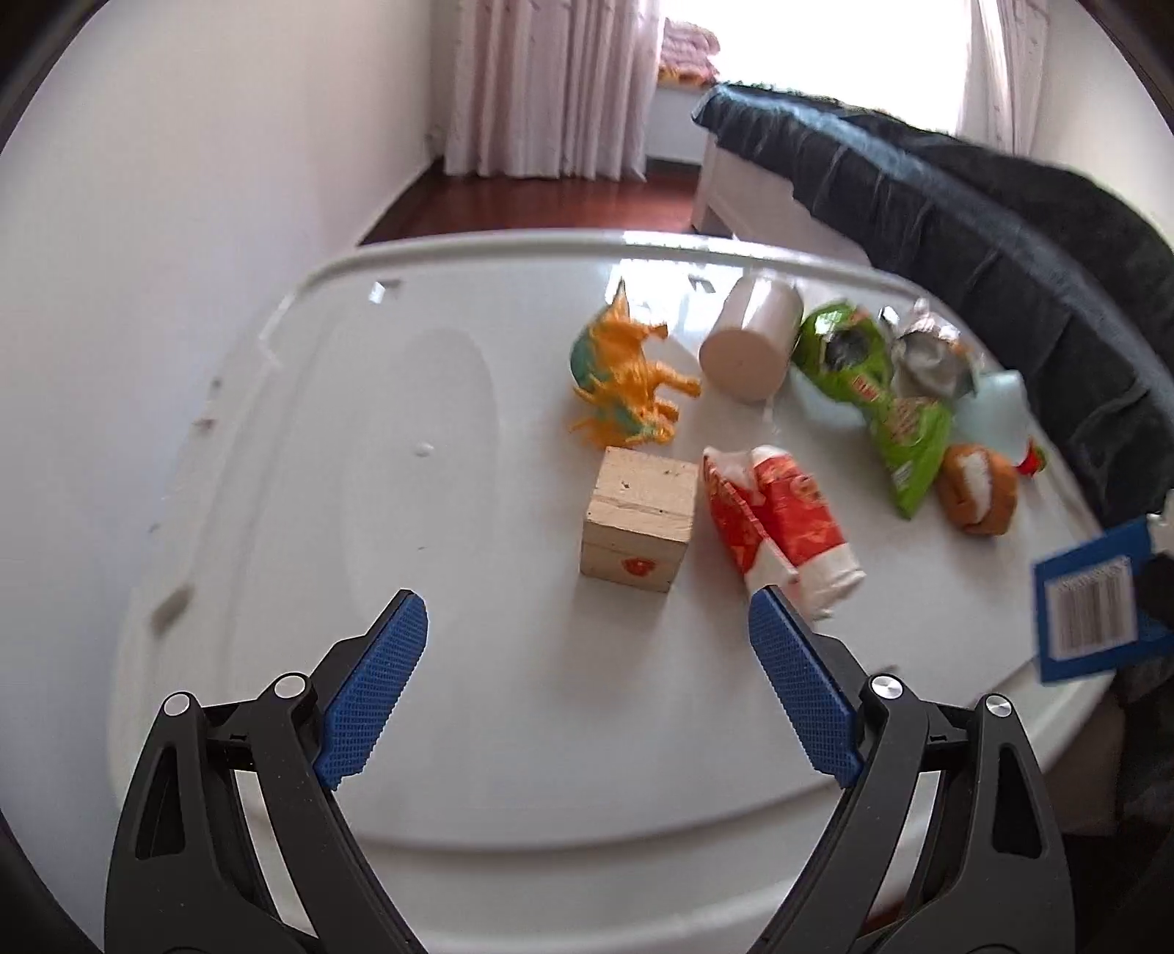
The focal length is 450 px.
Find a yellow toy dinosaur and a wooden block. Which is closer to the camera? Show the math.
Yellow toy dinosaur: pixel (613, 372), depth ≈ 19.3 cm
Wooden block: pixel (637, 525), depth ≈ 14.1 cm
Compare the depths: 14.1 < 19.3
Closer to the camera: wooden block
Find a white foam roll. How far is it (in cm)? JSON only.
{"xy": [743, 356], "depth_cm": 20.9}
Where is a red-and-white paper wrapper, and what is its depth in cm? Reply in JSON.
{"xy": [780, 531], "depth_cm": 15.1}
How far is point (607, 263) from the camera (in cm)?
31.1
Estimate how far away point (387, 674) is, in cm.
8.3
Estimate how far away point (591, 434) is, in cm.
20.7
